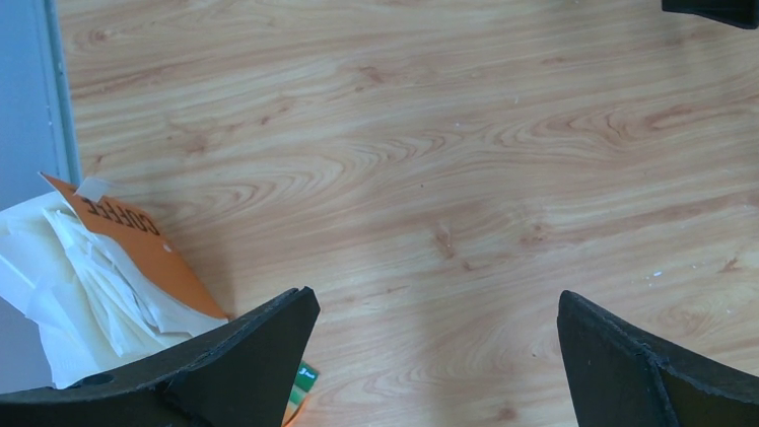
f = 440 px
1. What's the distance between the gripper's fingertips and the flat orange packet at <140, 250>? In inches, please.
11.7 inches
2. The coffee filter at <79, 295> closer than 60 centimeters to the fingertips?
yes
